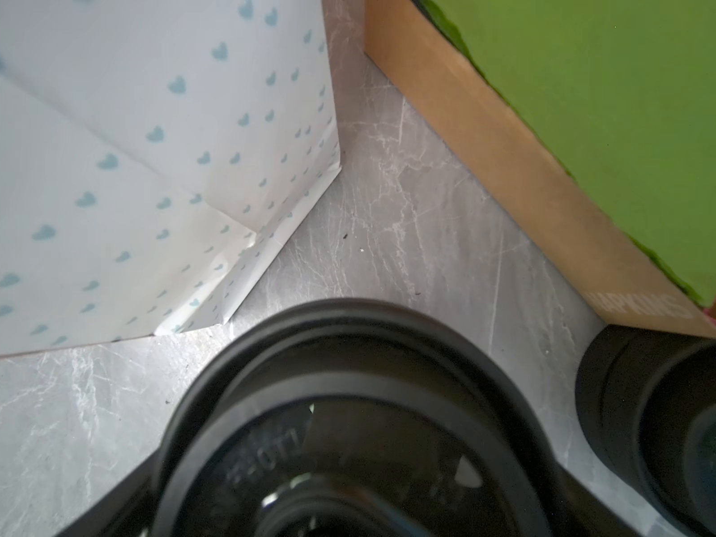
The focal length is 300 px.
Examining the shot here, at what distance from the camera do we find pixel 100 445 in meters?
0.18

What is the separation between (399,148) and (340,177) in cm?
4.0

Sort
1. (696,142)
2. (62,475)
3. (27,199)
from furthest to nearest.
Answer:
(62,475) > (696,142) > (27,199)

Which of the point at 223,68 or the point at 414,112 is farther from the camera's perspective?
the point at 414,112

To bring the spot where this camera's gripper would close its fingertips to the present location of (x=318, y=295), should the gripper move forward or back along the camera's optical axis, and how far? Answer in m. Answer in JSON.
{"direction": "forward", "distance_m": 0.081}

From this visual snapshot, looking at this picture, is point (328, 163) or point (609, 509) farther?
point (328, 163)

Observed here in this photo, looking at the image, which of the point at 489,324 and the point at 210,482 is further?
the point at 489,324

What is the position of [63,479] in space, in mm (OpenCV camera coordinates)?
(-177, 118, 178)

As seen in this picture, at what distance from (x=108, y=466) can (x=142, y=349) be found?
2.62 inches

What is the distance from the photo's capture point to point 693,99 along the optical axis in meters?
0.14

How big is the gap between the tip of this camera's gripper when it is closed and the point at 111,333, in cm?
8.5

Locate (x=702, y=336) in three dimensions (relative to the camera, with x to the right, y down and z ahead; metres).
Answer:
(0.141, 0.026, 0.128)

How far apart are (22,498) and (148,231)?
22.4cm

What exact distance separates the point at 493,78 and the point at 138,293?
157mm

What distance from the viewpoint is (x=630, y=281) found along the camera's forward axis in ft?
0.43

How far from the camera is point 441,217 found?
0.584 ft

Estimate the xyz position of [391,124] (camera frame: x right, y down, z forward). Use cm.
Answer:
(2.0, -8.2, 18.3)

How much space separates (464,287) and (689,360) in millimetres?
93

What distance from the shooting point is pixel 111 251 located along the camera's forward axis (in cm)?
7.4

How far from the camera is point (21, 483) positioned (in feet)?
0.59

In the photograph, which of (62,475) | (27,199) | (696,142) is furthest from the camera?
(62,475)

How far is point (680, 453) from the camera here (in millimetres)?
121

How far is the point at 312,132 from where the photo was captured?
119mm

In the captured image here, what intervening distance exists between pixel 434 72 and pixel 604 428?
179 mm

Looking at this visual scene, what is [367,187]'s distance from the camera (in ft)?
0.59

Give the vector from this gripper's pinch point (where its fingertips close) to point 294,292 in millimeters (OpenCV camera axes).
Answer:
(-36, -35, 82)

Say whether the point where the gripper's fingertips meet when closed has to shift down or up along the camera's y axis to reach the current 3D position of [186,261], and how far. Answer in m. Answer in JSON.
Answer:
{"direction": "up", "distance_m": 0.051}
